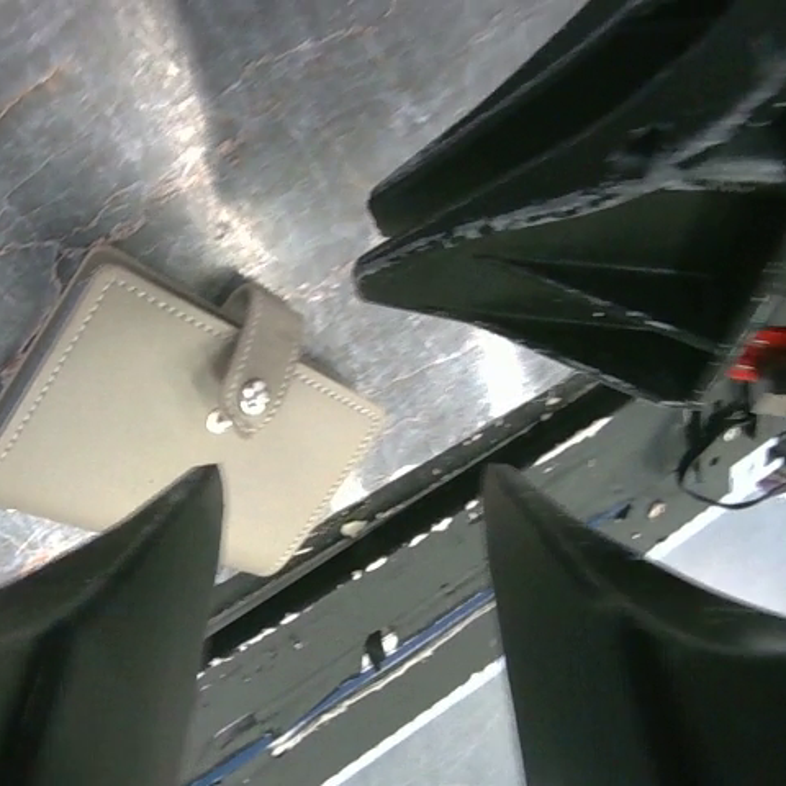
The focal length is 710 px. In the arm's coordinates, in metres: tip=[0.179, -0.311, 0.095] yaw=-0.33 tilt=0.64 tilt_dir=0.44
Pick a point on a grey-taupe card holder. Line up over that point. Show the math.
Grey-taupe card holder: pixel (164, 385)
Going straight down, the gripper lands at: (248, 374)
Gap right in the picture ≈ -0.021 m
Gap up in the picture ≈ -0.003 m
Picture right, in the arm's axes = (cos(yaw), sin(yaw)) = (cos(-0.33), sin(-0.33)) = (0.946, -0.324)
Picture up, in the arm's axes = (-sin(yaw), cos(yaw)) = (0.324, 0.946)
Move = gap right * picture right + gap up * picture up = -0.021 * (0.946, -0.324) + (-0.003) * (0.324, 0.946) = (-0.021, 0.004) m
Goal = tip + move = (0.179, -0.311) + (-0.021, 0.004) = (0.158, -0.307) m
Length of the move = sqrt((-0.021)^2 + 0.004^2) = 0.021 m
Already lined up (within 0.02 m)? 0.021 >= 0.02, so no
